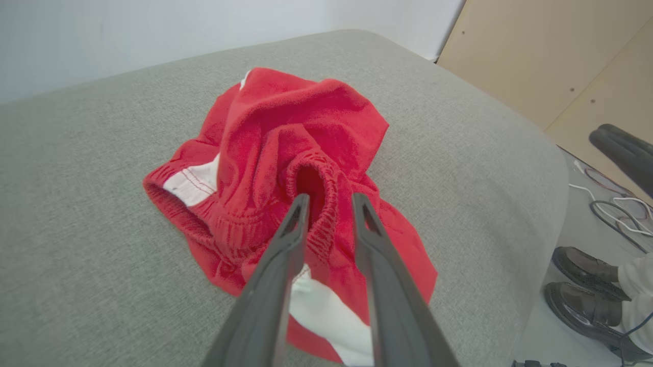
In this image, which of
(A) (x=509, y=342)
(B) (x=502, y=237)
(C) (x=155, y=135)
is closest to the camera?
(A) (x=509, y=342)

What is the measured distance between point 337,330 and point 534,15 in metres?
1.28

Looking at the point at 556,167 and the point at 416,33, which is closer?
the point at 556,167

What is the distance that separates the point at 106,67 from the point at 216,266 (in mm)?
443

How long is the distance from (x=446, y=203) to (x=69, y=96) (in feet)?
1.30

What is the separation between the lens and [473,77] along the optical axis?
109.7 centimetres

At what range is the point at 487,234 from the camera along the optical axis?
240mm

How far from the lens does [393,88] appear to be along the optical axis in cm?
36.6

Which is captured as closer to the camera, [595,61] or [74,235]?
[74,235]

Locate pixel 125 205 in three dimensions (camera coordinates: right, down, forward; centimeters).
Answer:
(-14.0, 0.7, 16.7)

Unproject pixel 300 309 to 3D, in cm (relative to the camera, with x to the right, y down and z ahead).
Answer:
(-1.4, 5.8, 12.5)

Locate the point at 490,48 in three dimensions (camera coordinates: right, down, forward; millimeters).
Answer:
(680, -619, 1006)

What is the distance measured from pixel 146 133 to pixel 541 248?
0.40 m

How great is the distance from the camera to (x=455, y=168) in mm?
283

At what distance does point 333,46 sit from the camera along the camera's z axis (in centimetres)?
44.3

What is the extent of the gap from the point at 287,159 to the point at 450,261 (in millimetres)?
161

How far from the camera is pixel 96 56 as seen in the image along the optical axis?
35.9 cm

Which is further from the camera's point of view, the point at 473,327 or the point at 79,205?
the point at 473,327

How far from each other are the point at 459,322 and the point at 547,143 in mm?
384

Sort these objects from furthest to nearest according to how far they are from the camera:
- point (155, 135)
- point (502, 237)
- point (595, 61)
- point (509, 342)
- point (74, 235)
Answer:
point (595, 61)
point (502, 237)
point (155, 135)
point (509, 342)
point (74, 235)

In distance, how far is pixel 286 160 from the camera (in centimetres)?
15.2

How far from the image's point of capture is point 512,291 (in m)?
0.21

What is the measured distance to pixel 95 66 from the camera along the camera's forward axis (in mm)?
364
